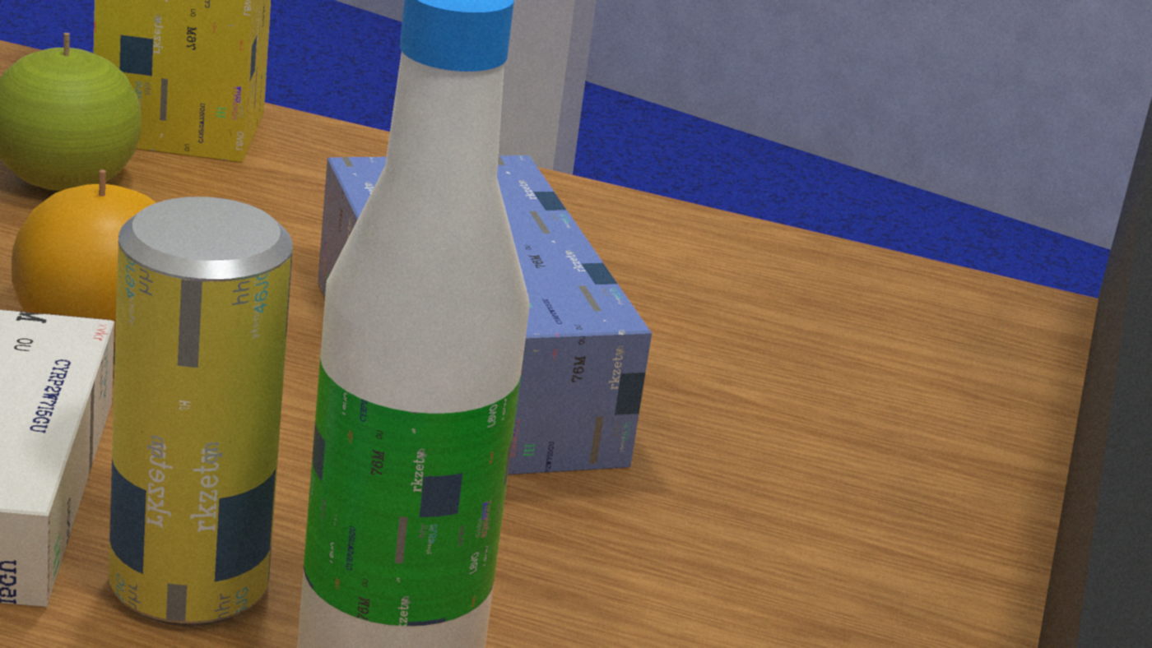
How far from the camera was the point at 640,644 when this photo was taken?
72.2 cm

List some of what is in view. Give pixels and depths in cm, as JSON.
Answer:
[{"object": "bottle", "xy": [420, 360], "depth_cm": 60.4}]

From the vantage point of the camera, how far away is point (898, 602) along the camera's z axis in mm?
764

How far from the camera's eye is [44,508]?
0.684 meters

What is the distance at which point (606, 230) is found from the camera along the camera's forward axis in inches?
39.84

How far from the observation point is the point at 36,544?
2.253ft

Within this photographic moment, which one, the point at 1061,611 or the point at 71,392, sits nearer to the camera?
the point at 1061,611

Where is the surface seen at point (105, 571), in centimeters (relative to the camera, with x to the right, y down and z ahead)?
(-15.9, 8.3, 72.1)

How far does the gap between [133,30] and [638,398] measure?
0.341 metres

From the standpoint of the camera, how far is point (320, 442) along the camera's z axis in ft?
2.088

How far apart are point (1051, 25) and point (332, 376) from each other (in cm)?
283.6

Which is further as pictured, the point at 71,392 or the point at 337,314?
the point at 71,392

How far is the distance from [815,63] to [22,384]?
2.867 metres

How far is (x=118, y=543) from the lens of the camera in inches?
27.25

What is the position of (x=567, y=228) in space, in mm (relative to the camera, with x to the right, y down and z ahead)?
(-4, -39, 866)

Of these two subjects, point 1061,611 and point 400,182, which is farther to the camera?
point 1061,611

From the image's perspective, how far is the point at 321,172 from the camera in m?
1.030

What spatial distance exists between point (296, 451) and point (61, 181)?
0.737 ft
